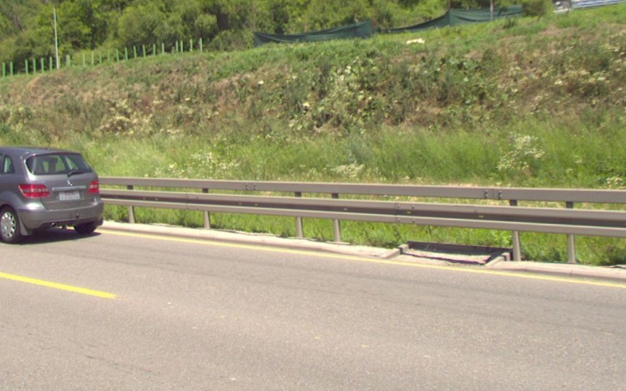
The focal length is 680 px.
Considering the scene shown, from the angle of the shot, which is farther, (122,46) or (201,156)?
(122,46)

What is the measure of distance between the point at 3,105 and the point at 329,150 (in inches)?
926

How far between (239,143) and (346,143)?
416cm

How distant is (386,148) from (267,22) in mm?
33733

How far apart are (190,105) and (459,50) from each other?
11500 mm

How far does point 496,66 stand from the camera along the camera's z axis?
25572mm

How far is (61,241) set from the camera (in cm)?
973

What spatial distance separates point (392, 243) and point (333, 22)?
42378mm

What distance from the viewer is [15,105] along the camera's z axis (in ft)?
117

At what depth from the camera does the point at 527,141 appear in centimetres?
2014

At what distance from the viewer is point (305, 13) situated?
2187 inches

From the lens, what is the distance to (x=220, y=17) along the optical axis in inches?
1982

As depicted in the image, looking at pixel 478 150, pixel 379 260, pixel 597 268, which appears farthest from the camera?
pixel 478 150

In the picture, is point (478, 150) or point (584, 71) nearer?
point (478, 150)

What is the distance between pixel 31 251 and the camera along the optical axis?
32.6ft

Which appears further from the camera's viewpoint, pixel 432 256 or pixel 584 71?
pixel 584 71

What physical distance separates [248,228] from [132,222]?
9.52 ft

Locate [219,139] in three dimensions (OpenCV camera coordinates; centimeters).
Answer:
(-375, -215, 2687)

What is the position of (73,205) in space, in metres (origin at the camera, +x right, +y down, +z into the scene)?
(-3.54, 0.17, 9.71)

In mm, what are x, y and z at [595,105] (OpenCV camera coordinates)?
(8802, -2838, 23322)

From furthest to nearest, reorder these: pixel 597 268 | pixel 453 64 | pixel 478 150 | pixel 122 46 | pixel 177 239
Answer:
pixel 122 46
pixel 453 64
pixel 478 150
pixel 177 239
pixel 597 268

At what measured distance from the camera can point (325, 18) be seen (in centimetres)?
5180

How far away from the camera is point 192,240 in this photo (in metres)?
11.2
